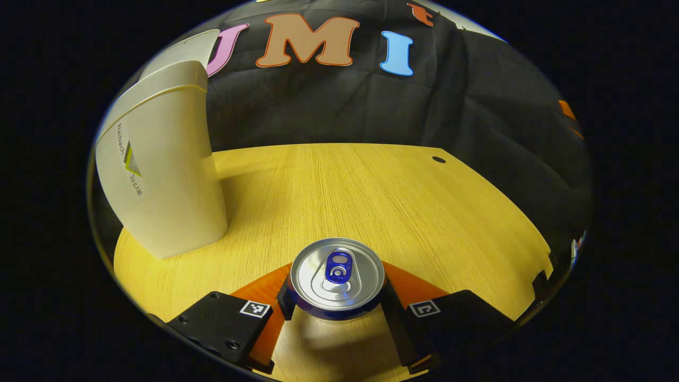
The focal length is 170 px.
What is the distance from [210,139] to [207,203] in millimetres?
494

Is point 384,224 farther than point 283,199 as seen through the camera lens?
No

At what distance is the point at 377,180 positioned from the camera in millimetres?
370

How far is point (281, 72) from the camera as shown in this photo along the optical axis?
0.386 metres

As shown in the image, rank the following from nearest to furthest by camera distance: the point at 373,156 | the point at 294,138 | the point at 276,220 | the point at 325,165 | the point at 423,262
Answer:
the point at 423,262, the point at 276,220, the point at 325,165, the point at 373,156, the point at 294,138

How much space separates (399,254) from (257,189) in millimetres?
296

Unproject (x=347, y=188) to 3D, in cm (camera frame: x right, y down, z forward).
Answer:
(1.5, -1.0, 33.7)

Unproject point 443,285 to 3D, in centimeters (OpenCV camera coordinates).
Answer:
(13.9, 14.0, 15.9)

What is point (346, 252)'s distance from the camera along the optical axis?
11.2 cm

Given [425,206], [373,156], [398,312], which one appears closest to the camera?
[398,312]

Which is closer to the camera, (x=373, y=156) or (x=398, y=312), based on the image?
(x=398, y=312)

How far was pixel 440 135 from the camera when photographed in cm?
58.1

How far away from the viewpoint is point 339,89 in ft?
1.600

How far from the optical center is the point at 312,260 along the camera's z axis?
10.8 cm

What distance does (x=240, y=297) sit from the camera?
0.241ft

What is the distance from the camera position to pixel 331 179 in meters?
0.367

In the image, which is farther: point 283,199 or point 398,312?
point 283,199

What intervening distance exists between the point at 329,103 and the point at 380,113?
0.661ft

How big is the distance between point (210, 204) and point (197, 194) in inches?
1.13

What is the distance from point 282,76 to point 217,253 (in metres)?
0.576

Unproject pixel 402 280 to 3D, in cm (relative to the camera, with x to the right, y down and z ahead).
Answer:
(4.7, 7.5, 10.4)

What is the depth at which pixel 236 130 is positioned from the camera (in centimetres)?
48.3

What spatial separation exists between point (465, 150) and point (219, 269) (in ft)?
2.743
